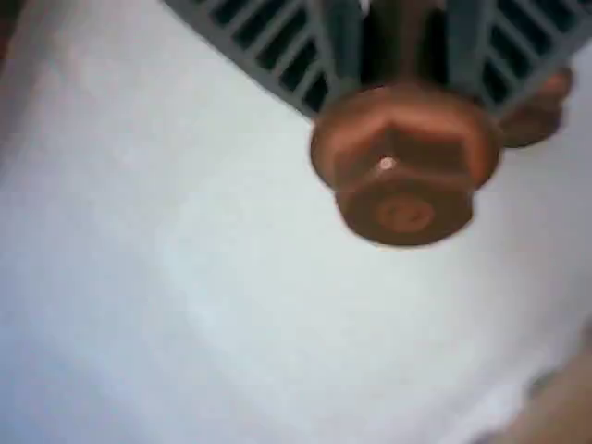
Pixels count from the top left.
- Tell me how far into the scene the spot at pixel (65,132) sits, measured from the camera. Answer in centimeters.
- 15.3cm
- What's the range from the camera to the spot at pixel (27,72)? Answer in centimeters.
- 14.6cm
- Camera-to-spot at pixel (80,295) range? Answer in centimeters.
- 17.8cm
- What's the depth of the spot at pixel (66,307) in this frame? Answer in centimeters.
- 18.1cm
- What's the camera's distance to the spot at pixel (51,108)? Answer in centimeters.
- 15.0cm
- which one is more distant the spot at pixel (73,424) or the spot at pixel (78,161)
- the spot at pixel (73,424)
